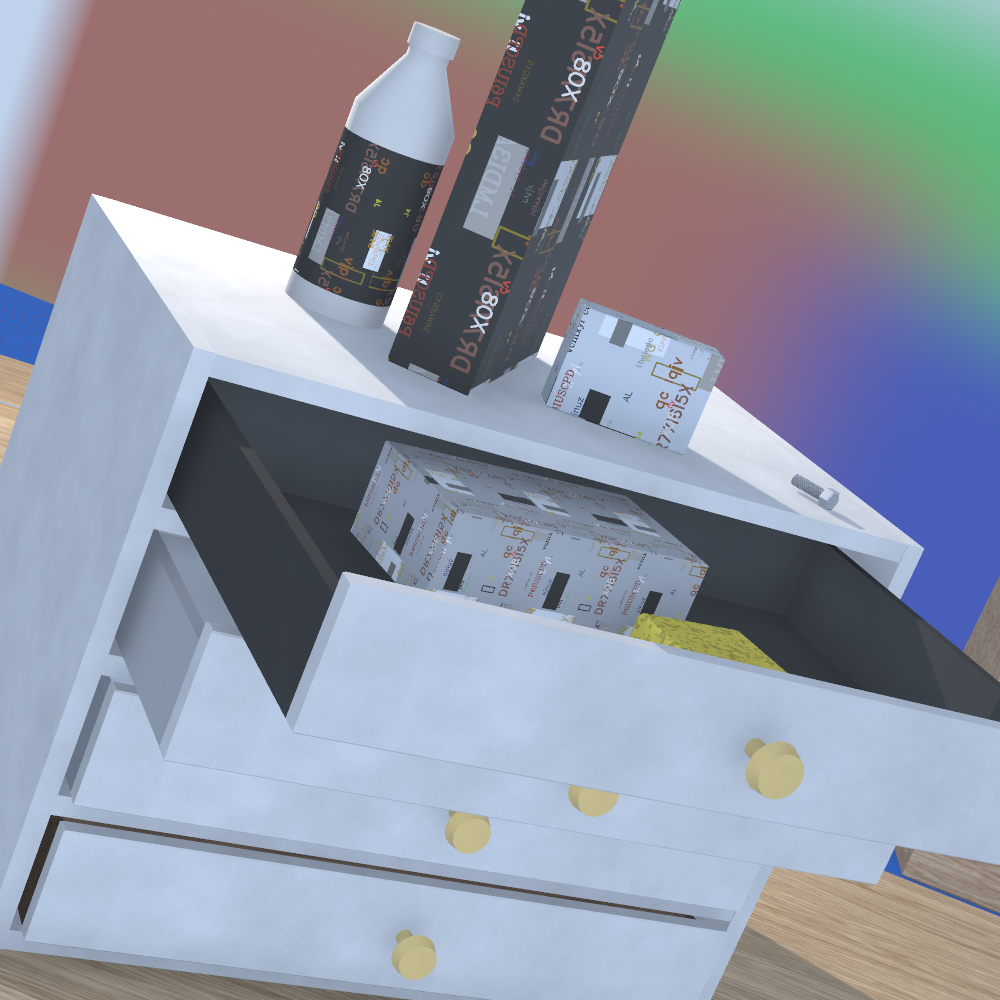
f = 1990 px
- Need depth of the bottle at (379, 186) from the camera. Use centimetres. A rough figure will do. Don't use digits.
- One hundred twenty centimetres
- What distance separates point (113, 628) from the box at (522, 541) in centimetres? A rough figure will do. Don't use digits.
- Twenty-three centimetres
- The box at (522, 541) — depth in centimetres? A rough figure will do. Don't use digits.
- One hundred seven centimetres
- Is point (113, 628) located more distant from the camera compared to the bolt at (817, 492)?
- No
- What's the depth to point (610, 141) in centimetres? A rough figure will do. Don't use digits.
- One hundred twenty-seven centimetres
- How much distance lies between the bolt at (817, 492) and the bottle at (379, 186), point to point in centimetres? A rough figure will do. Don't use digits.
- Thirty-three centimetres
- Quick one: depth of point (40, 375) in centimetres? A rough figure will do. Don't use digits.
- One hundred thirty-one centimetres
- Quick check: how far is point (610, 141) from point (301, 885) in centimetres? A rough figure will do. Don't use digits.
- Fifty centimetres
